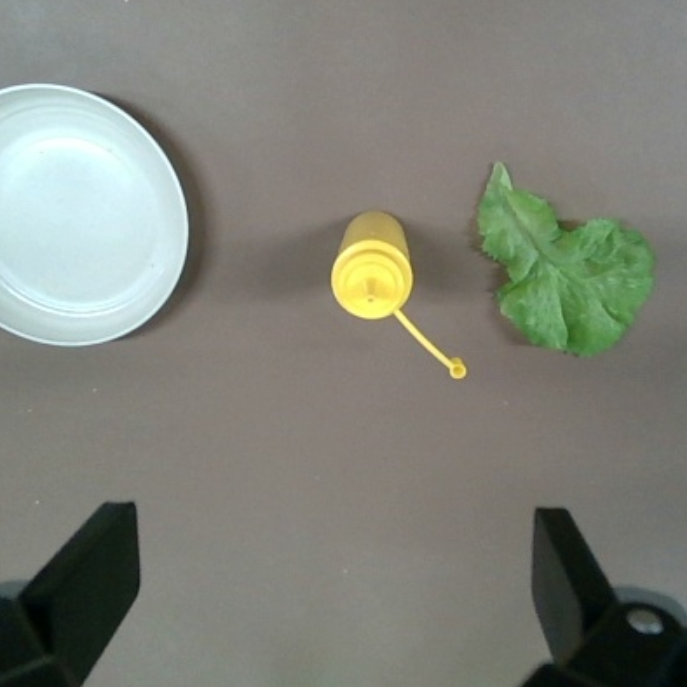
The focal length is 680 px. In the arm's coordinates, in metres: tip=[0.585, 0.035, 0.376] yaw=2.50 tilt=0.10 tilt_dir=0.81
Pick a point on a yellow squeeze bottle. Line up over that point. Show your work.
Yellow squeeze bottle: at (372, 265)
Spot straight below the gripper: (367, 297)
Error right in the image: about 0.003 m
Error up in the image: about 0.017 m
Image right, in the arm's axes = (cos(yaw), sin(yaw)) = (cos(2.50), sin(2.50)) = (-0.801, 0.598)
Image up, in the arm's axes = (-sin(yaw), cos(yaw)) = (-0.598, -0.801)
Move = error right * image right + error up * image up = 0.003 * (-0.801, 0.598) + 0.017 * (-0.598, -0.801) = (-0.013, -0.012) m
Goal = tip + move = (0.585, 0.035) + (-0.013, -0.012) = (0.572, 0.023) m
Distance to move = sqrt((-0.013)^2 + (-0.012)^2) = 0.018 m
Lined up to begin with (within 0.02 m)? 0.018 < 0.02, so yes
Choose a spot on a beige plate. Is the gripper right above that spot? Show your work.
Beige plate: at (54, 213)
Spot straight below the gripper: (367, 297)
Error right in the image: about -0.245 m
Error up in the image: about 0.034 m
Image right, in the arm's axes = (cos(yaw), sin(yaw)) = (cos(2.50), sin(2.50)) = (-0.801, 0.598)
Image up, in the arm's axes = (-sin(yaw), cos(yaw)) = (-0.598, -0.801)
Move = error right * image right + error up * image up = -0.245 * (-0.801, 0.598) + 0.034 * (-0.598, -0.801) = (0.176, -0.174) m
Goal = tip + move = (0.585, 0.035) + (0.176, -0.174) = (0.761, -0.139) m
Distance to move = sqrt(0.176^2 + (-0.174)^2) = 0.247 m
Lined up (within 0.02 m)? 0.247 >= 0.02, so no
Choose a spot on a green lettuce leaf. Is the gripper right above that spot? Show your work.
Green lettuce leaf: at (571, 274)
Spot straight below the gripper: (367, 297)
Error right in the image: about 0.154 m
Error up in the image: about -0.019 m (measured parallel to the ground, though from here the point appears above the landing spot)
Image right, in the arm's axes = (cos(yaw), sin(yaw)) = (cos(2.50), sin(2.50)) = (-0.801, 0.598)
Image up, in the arm's axes = (-sin(yaw), cos(yaw)) = (-0.598, -0.801)
Move = error right * image right + error up * image up = 0.154 * (-0.801, 0.598) + (-0.019) * (-0.598, -0.801) = (-0.112, 0.107) m
Goal = tip + move = (0.585, 0.035) + (-0.112, 0.107) = (0.473, 0.142) m
Distance to move = sqrt((-0.112)^2 + 0.107^2) = 0.155 m
Lined up (within 0.02 m)? 0.155 >= 0.02, so no
